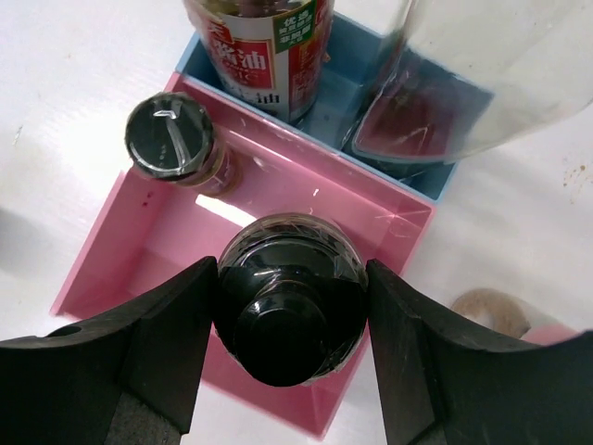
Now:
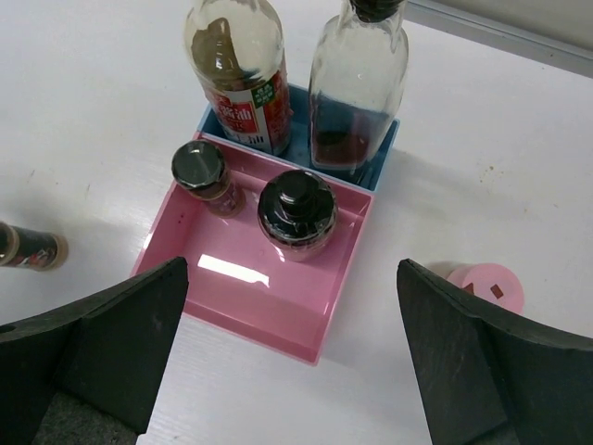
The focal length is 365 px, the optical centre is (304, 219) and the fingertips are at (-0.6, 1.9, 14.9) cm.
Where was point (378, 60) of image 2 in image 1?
out of view
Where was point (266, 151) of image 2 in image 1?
[281, 117]
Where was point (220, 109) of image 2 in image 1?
[212, 46]
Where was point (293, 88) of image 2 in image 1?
[338, 20]
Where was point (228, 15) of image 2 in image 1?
out of view
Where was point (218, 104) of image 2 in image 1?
[209, 36]
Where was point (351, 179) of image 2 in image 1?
[404, 176]
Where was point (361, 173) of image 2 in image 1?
[422, 171]
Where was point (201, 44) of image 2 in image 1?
out of view
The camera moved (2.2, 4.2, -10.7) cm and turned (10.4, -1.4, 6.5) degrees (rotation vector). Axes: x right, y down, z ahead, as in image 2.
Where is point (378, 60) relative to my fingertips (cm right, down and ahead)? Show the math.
In image 1: out of view, so can't triangulate
Depth by eye ≈ 18.6 cm
Right of the camera = (x − centre x) × depth / focal length = (378 − 304) × 18.6 / 365 = 3.8 cm
Down from the camera = (y − centre y) × depth / focal length = (60 − 219) × 18.6 / 365 = -8.1 cm
From the fingertips = (right, down, depth) − fingertips = (3.8, -8.1, 18.6) − (-0.6, 1.9, 14.9) = (4.4, -10.0, 3.7) cm
If I closed now, would that point be between the fingertips? no
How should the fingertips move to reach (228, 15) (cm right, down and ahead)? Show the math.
In image 1: out of view, so can't triangulate
Depth by eye ≈ 21.2 cm
Right of the camera ≈ -4.5 cm
Down from the camera ≈ -12.0 cm
From the fingertips = (right, down, depth) − fingertips = (-4.5, -12.0, 21.2) − (-0.6, 1.9, 14.9) = (-3.9, -13.9, 6.3) cm
If I closed now, would that point be between the fingertips? no
